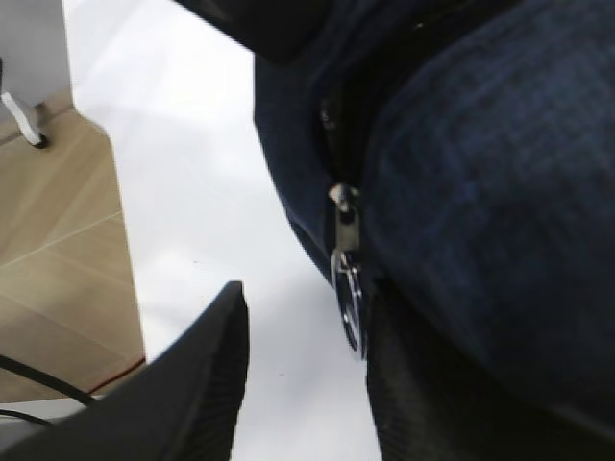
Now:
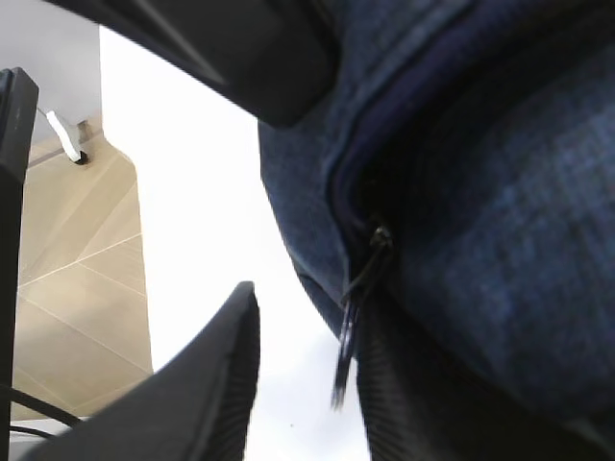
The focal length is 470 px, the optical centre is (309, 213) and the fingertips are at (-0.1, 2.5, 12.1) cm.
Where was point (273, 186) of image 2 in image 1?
[266, 125]
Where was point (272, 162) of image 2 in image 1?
[267, 100]
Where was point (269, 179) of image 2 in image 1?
[263, 118]
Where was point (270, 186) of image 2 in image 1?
[263, 125]
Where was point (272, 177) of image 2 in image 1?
[266, 115]
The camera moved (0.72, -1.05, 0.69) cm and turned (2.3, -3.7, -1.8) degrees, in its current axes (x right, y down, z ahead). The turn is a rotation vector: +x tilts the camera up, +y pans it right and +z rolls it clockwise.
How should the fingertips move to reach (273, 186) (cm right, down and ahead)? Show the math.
In image 1: (266, 125)
Lens distortion: small
Corrected for the turn = (266, 125) rotated by (-2.3, 3.7, 1.8) degrees = (299, 144)
Shift in y = 144 - 186 = -42 px
Pixels from centre = 144 - 213 = -69 px
Depth = (focal length * move down - pixels from centre * move ahead) / shift = (470 * (-1.05) - (-69) * 0.69) / (-42) = (-493.5 - (-47.61)) / (-42) = -445.89 / (-42) = 10.6 cm
Right of the camera = (x - centre x) * depth / focal length = (273 - 309) * 10.6 / 470 = -0.8 cm
Down from the camera = (y - centre y) * depth / focal length = (186 - 213) * 10.6 / 470 = -0.6 cm
From the fingertips = (right, down, depth) - fingertips = (-0.8, -0.6, 10.6) - (-0.1, 2.5, 12.1) = (-0.7, -3.1, -1.5) cm
Would the fingertips close on that exact spot? no
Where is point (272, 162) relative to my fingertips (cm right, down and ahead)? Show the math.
In image 1: (267, 100)
Lens distortion: small
Corrected for the turn = (267, 100) rotated by (-2.3, 3.7, 1.8) degrees = (301, 119)
Shift in y = 119 - 162 = -43 px
Pixels from centre = 119 - 213 = -94 px
Depth = (focal length * move down - pixels from centre * move ahead) / shift = (470 * (-1.05) - (-94) * 0.69) / (-43) = (-493.5 - (-64.86)) / (-43) = -428.64 / (-43) = 10.0 cm
Right of the camera = (x - centre x) * depth / focal length = (272 - 309) * 10.0 / 470 = -0.8 cm
Down from the camera = (y - centre y) * depth / focal length = (162 - 213) * 10.0 / 470 = -1.1 cm
From the fingertips = (right, down, depth) - fingertips = (-0.8, -1.1, 10.0) - (-0.1, 2.5, 12.1) = (-0.7, -3.6, -2.1) cm
Would the fingertips close on that exact spot? no
